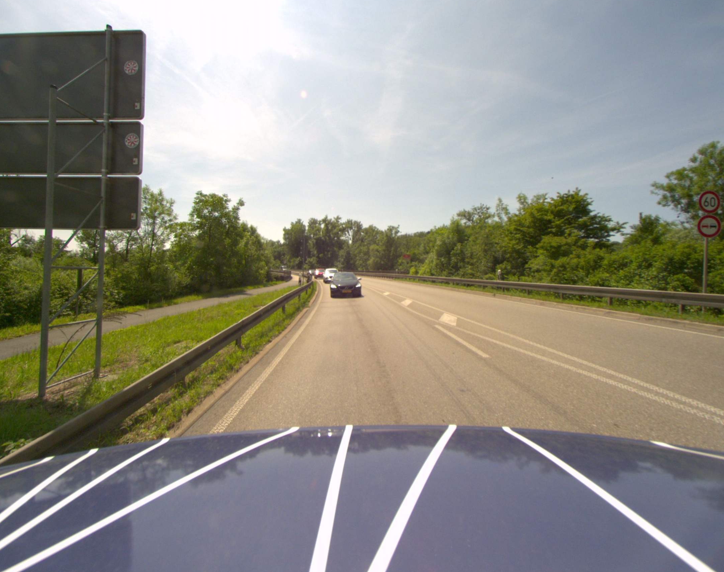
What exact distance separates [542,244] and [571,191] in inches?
146

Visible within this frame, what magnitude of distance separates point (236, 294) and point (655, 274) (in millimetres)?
20687

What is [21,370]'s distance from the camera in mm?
5522

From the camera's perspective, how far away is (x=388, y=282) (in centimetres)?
3225

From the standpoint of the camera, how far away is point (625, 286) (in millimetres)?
11996

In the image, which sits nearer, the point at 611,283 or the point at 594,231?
the point at 611,283

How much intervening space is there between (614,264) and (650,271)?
1.33 metres

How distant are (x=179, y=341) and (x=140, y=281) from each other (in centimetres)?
1275

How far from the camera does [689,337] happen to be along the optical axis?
694 centimetres

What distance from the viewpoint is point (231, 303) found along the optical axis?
14383 millimetres

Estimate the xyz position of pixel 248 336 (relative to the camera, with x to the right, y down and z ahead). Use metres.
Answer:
(-2.33, 1.03, 6.22)

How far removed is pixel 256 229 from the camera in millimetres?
27957

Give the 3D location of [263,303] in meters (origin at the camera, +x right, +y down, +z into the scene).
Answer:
(-4.46, 0.78, 13.59)

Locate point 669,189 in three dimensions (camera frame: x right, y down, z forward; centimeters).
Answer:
(3030, -951, 3107)

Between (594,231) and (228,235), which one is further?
(228,235)

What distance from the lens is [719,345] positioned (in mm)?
6334

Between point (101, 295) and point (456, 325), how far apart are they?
14.6 metres

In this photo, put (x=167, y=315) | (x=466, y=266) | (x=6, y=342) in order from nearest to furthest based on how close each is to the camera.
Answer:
(x=6, y=342) → (x=167, y=315) → (x=466, y=266)

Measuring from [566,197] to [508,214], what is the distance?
813 cm

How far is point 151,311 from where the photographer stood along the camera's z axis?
13.2m

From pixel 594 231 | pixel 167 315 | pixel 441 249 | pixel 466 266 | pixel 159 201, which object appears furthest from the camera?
pixel 441 249

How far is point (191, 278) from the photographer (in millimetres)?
17918

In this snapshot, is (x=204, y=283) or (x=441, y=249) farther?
(x=441, y=249)
